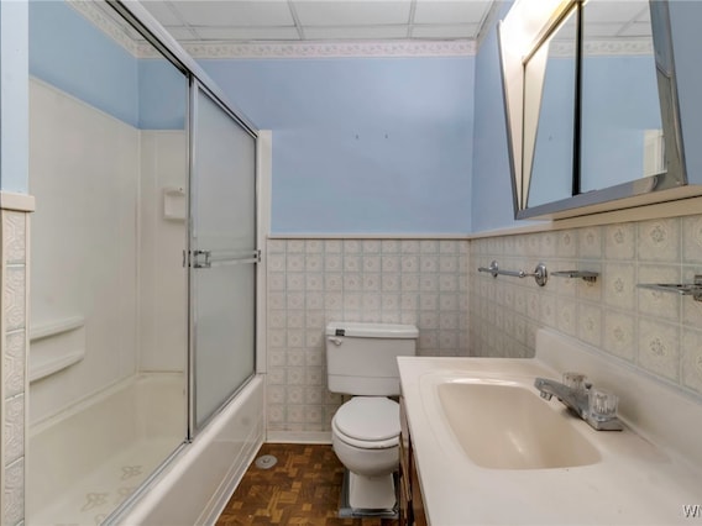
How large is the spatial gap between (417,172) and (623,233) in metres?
1.31

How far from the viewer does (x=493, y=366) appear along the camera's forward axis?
40.7 inches

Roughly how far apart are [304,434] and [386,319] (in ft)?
2.67

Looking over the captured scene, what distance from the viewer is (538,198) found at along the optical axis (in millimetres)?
1054

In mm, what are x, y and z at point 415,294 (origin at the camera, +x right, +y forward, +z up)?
(372, 1929, -180)

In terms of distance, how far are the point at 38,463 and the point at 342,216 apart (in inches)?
66.1

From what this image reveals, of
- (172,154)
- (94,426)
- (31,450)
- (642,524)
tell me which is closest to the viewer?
(642,524)

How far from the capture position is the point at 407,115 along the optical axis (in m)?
1.94

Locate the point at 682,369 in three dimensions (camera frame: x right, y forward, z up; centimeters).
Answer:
(60, 60, -19)

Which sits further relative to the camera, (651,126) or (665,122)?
(651,126)

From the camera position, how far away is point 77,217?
1626 mm

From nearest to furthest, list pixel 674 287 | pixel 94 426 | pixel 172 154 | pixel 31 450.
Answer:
pixel 674 287 < pixel 31 450 < pixel 94 426 < pixel 172 154

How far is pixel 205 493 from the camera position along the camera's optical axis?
132 centimetres

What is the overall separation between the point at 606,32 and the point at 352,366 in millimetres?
1579

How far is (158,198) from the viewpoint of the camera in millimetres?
1989

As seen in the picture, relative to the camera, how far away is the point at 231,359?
5.71 feet

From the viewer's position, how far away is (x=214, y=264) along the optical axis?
1.55 metres

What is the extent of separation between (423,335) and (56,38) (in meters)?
2.22

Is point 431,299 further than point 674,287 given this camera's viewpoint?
Yes

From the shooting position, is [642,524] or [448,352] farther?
[448,352]

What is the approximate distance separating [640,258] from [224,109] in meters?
1.68

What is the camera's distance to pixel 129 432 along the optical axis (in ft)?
6.00

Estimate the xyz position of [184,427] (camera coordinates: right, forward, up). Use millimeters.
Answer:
(-665, 1390, -663)
